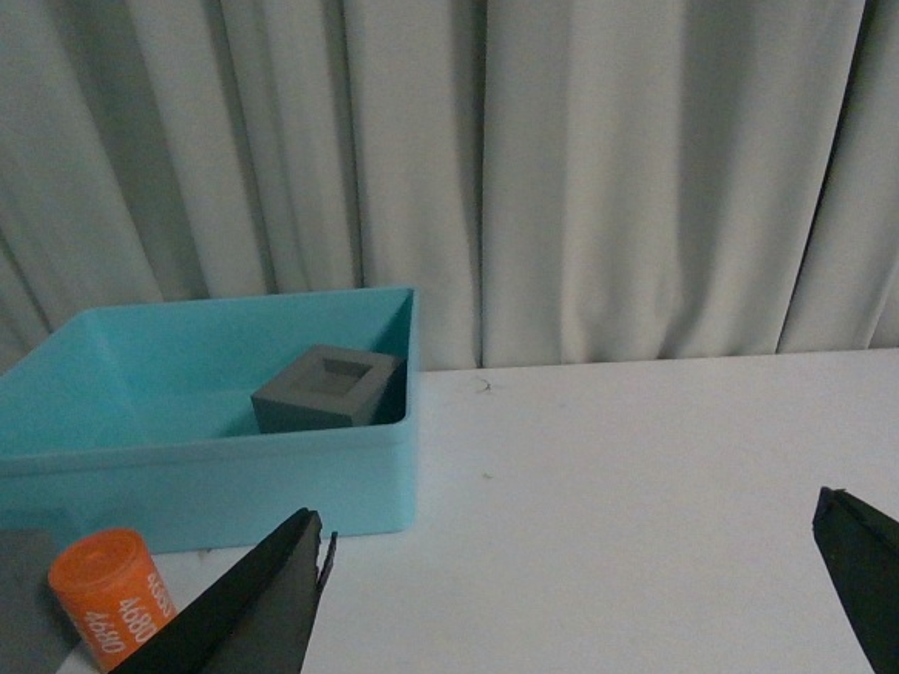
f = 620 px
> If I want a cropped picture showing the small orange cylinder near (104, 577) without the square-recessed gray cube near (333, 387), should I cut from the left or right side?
Right.
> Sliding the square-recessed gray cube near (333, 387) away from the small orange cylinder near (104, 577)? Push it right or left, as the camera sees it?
Right.
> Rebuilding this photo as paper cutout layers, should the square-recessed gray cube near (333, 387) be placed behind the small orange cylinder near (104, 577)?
Yes.
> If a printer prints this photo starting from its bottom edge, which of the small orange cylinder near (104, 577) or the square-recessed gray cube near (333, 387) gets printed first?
The small orange cylinder.
